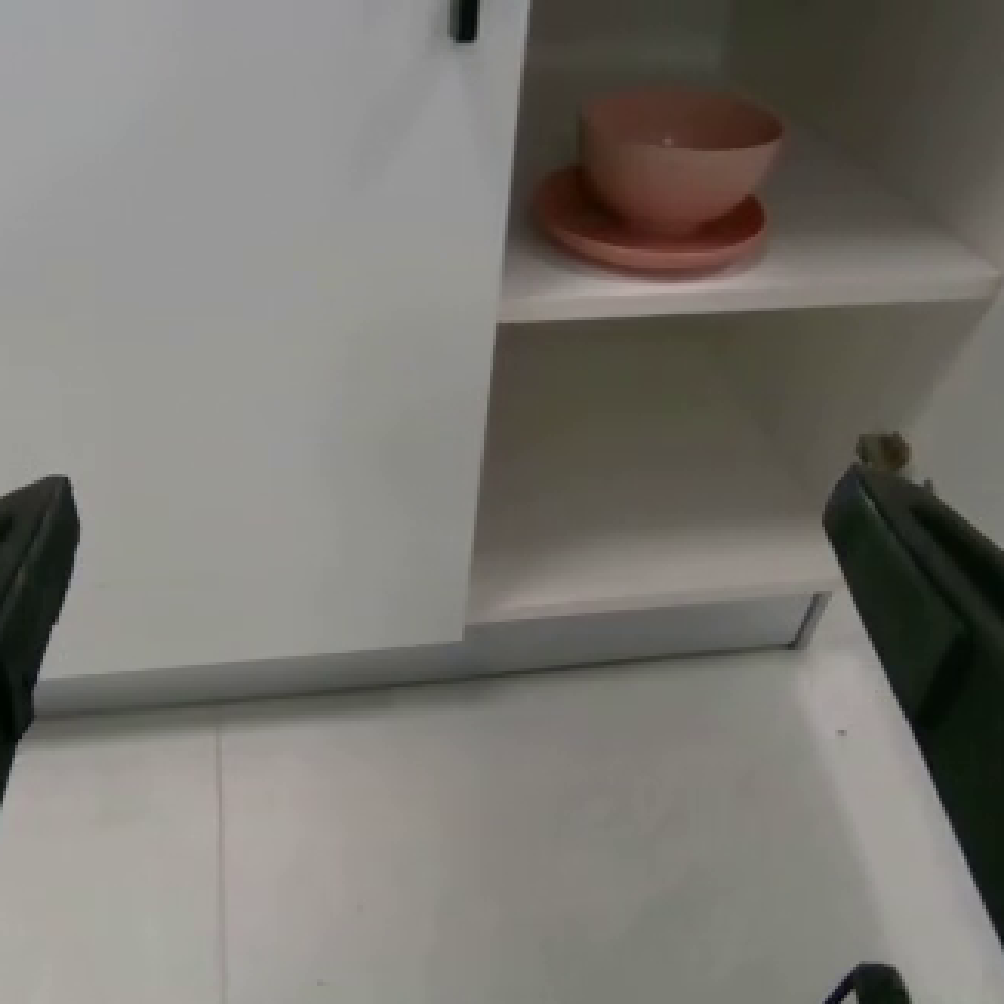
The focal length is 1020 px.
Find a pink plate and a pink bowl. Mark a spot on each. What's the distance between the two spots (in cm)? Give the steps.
Pink plate: at (571, 217), depth ≈ 73.7 cm
Pink bowl: at (654, 180), depth ≈ 69.7 cm
Gap in the image plane ≈ 5.2 cm
Depth gap = 73.7 - 69.7 = 4.0 cm
Distance = sqrt(gap in the image plane^2 + depth gap^2) = sqrt(5.2^2 + 4.0^2) = 6.6 cm
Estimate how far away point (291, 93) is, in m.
0.554
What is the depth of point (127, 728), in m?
0.894
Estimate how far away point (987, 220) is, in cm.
72.9
